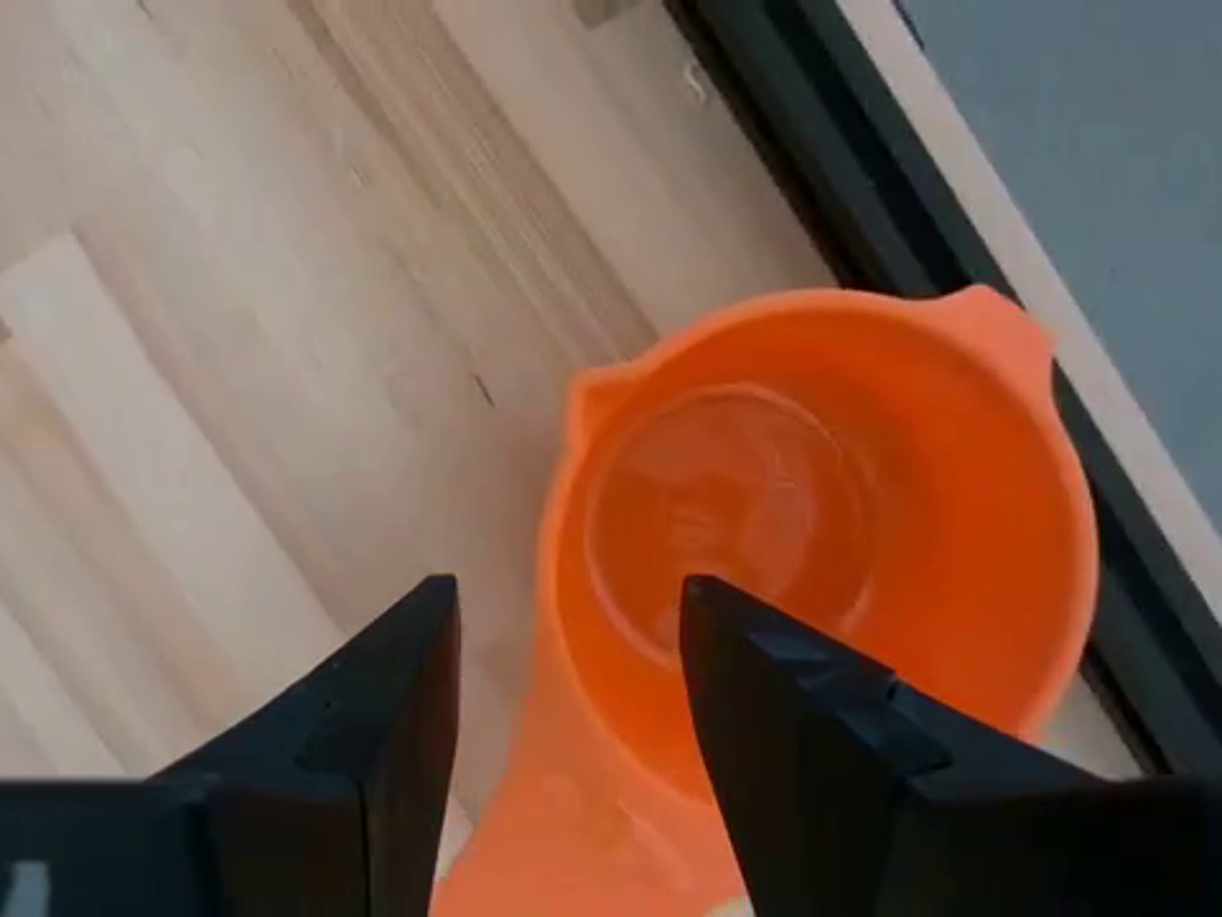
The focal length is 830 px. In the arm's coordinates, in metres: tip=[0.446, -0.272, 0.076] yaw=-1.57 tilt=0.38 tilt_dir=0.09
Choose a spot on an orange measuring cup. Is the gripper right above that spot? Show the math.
Orange measuring cup: pixel (823, 454)
Going straight down, the gripper lands at: (576, 588)
Offset right in the image ≈ 0.055 m
Offset up in the image ≈ 0.022 m
Image right, in the arm's axes = (cos(yaw), sin(yaw)) = (cos(-1.57), sin(-1.57)) = (0.001, -1.000)
Image up, in the arm's axes = (-sin(yaw), cos(yaw)) = (1.000, 0.001)
Move = offset right * image right + offset up * image up = 0.055 * (0.001, -1.000) + 0.022 * (1.000, 0.001) = (0.022, -0.055) m
Target = tip + move = (0.446, -0.272) + (0.022, -0.055) = (0.468, -0.327) m
Length of the move = sqrt(0.022^2 + (-0.055)^2) = 0.059 m
Lined up (within 0.02 m)? 0.059 >= 0.02, so no
